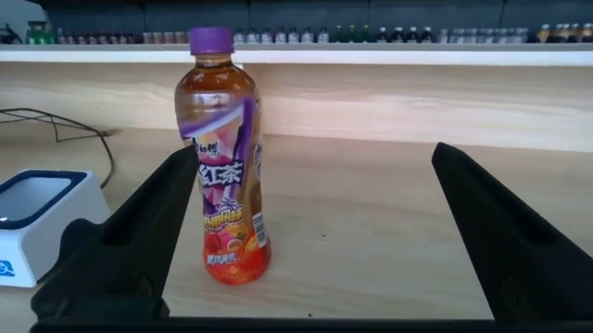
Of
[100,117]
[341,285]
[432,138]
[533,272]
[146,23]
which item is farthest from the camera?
[146,23]

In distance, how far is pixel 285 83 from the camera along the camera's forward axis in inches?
21.35

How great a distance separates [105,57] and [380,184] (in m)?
0.51

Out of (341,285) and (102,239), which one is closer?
(102,239)

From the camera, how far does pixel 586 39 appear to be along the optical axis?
1371 millimetres

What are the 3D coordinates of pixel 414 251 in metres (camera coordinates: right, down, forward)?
(0.123, 0.086, 0.303)

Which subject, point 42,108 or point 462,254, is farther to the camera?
point 42,108

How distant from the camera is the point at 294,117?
0.57 m

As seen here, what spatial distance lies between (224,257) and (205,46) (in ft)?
0.57

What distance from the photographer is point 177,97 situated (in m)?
0.21

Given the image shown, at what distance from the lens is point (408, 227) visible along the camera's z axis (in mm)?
336

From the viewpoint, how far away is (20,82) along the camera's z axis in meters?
0.69

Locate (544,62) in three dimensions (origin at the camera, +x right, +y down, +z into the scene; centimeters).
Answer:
(33.9, -13.9, 40.0)

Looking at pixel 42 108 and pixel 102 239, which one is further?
pixel 42 108

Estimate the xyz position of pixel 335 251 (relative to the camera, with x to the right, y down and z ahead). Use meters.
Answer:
(0.044, 0.087, 0.307)

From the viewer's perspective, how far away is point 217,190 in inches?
9.30

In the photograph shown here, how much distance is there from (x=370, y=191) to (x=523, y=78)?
0.30 m

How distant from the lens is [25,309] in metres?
0.26

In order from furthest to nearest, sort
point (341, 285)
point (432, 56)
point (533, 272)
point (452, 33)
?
point (452, 33), point (432, 56), point (341, 285), point (533, 272)

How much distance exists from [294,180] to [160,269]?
0.35 m

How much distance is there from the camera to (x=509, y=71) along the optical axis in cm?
45.5

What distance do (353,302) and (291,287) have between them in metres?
0.06

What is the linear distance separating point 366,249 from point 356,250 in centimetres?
1.1
